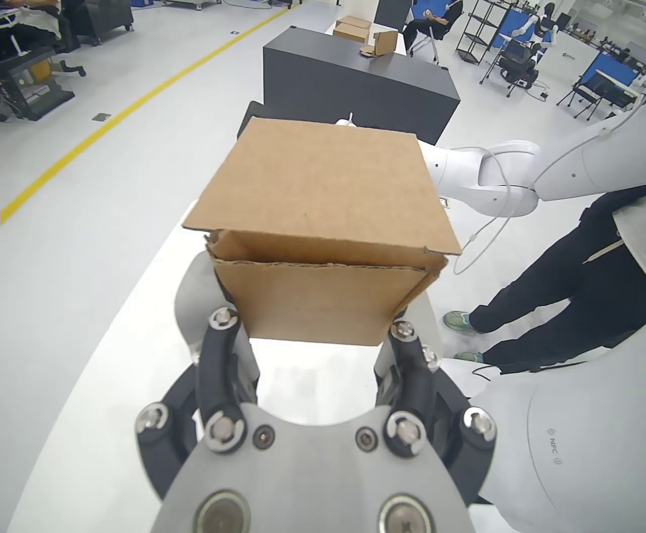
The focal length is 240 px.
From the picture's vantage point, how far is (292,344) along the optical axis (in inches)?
20.32

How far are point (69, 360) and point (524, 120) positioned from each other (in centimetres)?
546.3

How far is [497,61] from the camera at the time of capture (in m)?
4.191

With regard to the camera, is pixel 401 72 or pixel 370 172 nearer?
pixel 370 172

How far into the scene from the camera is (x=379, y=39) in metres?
0.905

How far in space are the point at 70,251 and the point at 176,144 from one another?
1.100 metres

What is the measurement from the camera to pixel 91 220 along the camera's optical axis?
1347 mm

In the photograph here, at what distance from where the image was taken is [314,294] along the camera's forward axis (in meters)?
0.089

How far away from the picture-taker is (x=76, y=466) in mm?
353

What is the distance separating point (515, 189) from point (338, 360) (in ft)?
1.461

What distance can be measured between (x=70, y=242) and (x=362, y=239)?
1812 millimetres

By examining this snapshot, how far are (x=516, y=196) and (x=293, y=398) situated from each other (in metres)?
0.529

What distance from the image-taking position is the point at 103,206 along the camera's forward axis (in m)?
1.419

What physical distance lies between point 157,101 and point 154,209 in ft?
4.654

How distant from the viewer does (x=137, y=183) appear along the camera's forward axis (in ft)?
5.133

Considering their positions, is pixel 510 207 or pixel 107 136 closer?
pixel 510 207

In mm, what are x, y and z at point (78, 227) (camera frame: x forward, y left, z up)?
(1306, 1356, 238)

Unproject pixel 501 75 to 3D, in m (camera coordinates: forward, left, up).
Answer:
(4.565, -3.858, 4.009)

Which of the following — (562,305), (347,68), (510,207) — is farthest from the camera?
(562,305)

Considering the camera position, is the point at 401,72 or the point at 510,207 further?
the point at 401,72

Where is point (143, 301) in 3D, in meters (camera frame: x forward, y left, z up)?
(0.515, 0.375, -0.071)

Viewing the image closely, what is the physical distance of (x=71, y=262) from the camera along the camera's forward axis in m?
1.201

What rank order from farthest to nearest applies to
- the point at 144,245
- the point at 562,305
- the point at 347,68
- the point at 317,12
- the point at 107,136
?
the point at 317,12 > the point at 107,136 > the point at 562,305 > the point at 144,245 > the point at 347,68
